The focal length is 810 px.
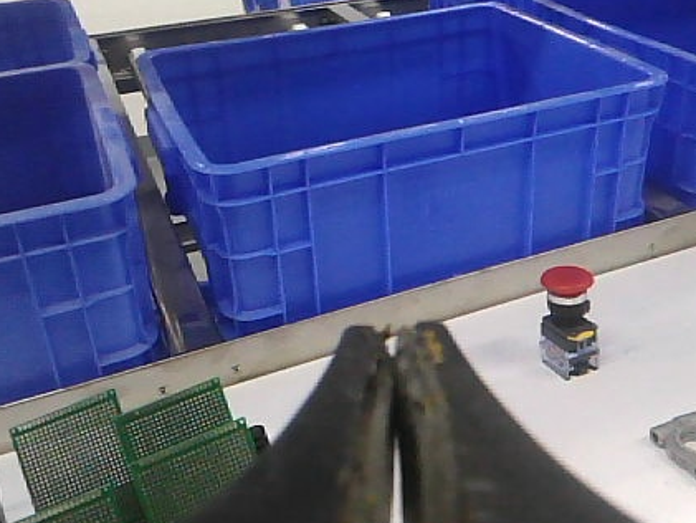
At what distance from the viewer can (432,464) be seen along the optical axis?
9.3 centimetres

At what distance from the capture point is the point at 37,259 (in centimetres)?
56.3

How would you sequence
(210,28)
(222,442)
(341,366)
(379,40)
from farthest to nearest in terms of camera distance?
(210,28) > (379,40) > (222,442) > (341,366)

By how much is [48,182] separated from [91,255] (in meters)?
0.312

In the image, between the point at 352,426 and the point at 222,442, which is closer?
the point at 352,426

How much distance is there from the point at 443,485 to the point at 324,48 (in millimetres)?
845

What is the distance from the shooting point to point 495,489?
0.077 metres

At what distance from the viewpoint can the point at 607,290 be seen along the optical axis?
72.4 cm

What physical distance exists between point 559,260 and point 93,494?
0.468 m

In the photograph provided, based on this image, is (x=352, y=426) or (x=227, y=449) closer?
(x=352, y=426)

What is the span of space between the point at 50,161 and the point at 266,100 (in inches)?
9.07

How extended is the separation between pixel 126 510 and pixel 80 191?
475mm

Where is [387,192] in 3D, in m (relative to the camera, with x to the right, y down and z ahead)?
(0.032, -0.055, 0.643)

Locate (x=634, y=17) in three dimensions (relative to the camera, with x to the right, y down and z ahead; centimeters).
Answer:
(37.2, -31.6, 101.8)

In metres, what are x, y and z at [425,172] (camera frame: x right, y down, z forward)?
(0.063, -0.071, 0.649)

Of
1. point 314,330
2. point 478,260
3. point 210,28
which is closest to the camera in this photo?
point 314,330

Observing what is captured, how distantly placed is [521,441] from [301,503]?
0.086ft

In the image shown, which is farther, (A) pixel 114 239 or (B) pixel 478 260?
(B) pixel 478 260

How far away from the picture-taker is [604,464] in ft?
1.713

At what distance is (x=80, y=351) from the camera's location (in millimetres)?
613

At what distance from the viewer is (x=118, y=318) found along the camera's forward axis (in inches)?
24.07

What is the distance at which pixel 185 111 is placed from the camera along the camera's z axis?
86.1 centimetres

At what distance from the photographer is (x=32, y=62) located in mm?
1078
